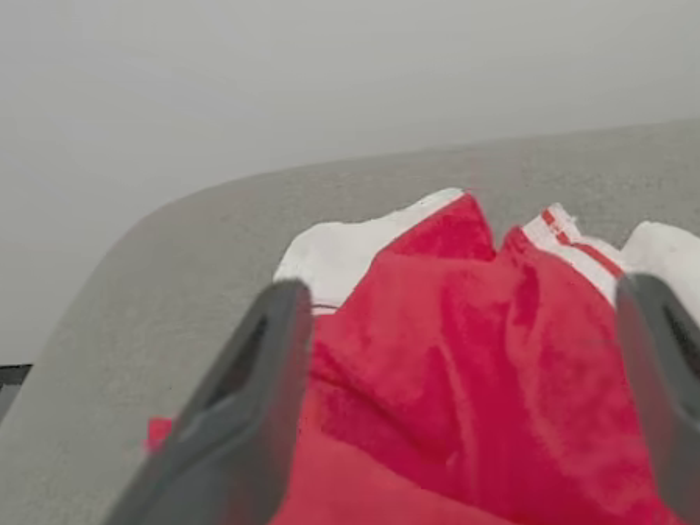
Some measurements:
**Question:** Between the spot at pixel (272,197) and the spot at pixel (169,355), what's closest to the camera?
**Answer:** spot at pixel (169,355)

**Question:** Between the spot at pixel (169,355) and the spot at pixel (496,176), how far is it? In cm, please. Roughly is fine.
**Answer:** 16

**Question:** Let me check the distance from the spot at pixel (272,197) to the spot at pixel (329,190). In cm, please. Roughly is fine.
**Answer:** 3

